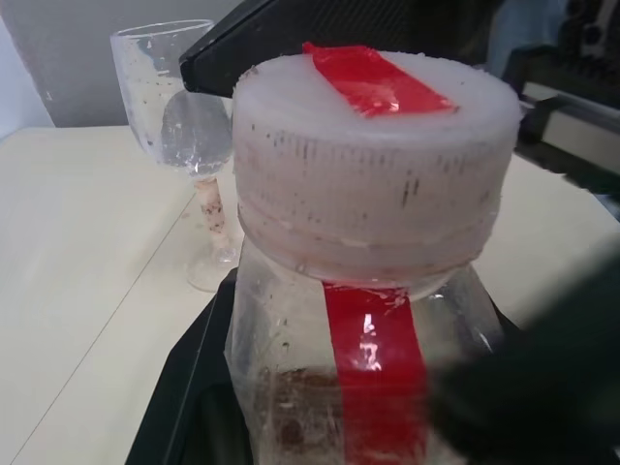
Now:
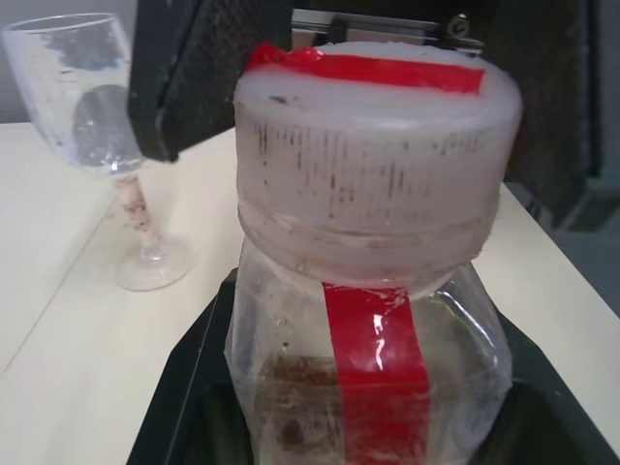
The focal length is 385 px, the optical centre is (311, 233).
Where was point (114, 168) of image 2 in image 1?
[196, 169]
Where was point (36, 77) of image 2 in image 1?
[135, 79]
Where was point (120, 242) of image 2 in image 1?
[193, 242]
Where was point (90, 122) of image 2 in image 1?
[179, 124]
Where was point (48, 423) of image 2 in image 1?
[117, 412]
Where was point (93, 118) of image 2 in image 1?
[182, 120]
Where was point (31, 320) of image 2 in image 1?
[109, 309]
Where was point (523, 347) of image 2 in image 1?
on the gripper
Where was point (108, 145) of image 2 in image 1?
[193, 147]
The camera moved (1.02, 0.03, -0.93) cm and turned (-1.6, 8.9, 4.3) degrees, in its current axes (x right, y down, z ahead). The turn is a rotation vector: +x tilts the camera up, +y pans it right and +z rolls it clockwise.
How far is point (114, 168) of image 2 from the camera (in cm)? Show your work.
Same point in image 1: (196, 169)
Lens distortion: small
Without the rotation = (196, 169) rotated by (1.6, -8.9, -4.3) degrees = (121, 165)
Shift in x = 121 - 114 = 7 px, too small to triangulate
Depth by eye ≈ 23.9 cm
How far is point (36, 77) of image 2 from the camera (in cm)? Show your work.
Same point in image 1: (135, 79)
Lens distortion: small
Without the rotation = (135, 79) rotated by (1.6, -8.9, -4.3) degrees = (41, 69)
Shift in y = 69 - 77 = -8 px, too small to triangulate
Depth by eye ≈ 19.3 cm
